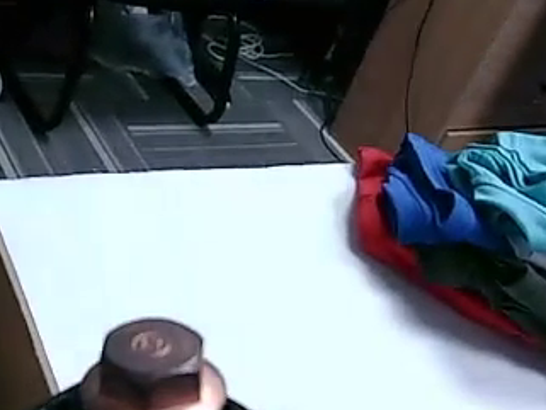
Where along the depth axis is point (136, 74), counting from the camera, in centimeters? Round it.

The camera is 209 centimeters from point (136, 74).

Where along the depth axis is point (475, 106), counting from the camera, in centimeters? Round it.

The camera is 192 centimeters from point (475, 106).

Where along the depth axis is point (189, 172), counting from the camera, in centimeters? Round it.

The camera is 52 centimeters from point (189, 172).

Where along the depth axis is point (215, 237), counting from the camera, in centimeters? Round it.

The camera is 48 centimeters from point (215, 237).

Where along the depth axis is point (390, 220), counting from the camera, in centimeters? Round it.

The camera is 51 centimeters from point (390, 220).

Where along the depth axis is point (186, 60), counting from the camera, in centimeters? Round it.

The camera is 226 centimeters from point (186, 60).

